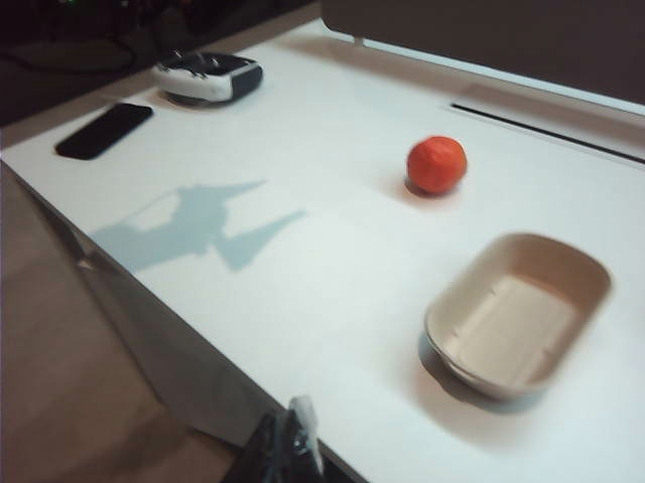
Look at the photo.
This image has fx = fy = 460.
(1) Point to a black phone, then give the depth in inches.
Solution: (104,130), 30 in
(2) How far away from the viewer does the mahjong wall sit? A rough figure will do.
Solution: Not in this picture.
